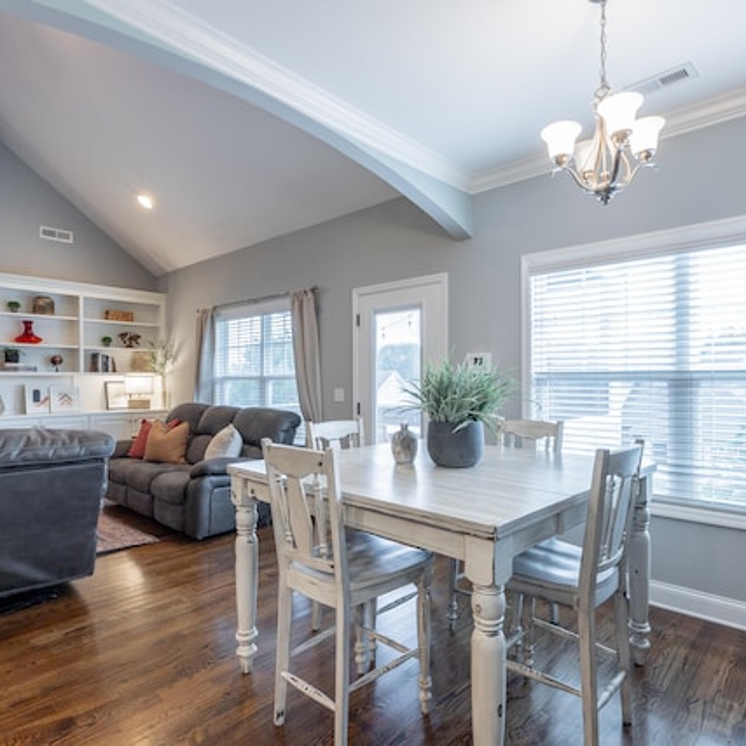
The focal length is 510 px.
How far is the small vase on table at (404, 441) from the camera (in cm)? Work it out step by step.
Endpoints: (404, 423), (404, 464)
Actual size ≈ 18.7 cm
Apparent size = 464 - 423 = 41 px
Depth = focal length · actual size / apparent size = 510 · 18.7 / 41 = 232.6 cm
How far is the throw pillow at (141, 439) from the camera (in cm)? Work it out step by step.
Endpoints: (145, 419), (134, 458)
Actual size ≈ 41.0 cm
Apparent size = √((145 - 134)² + (458 - 419)²) = 41 px
Depth = focal length · actual size / apparent size = 510 · 41.0 / 41 = 510.0 cm
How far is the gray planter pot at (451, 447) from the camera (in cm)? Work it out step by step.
Endpoints: (426, 441), (484, 441)
Actual size ≈ 25.0 cm
Apparent size = 484 - 426 = 58 px
Depth = focal length · actual size / apparent size = 510 · 25.0 / 58 = 219.8 cm
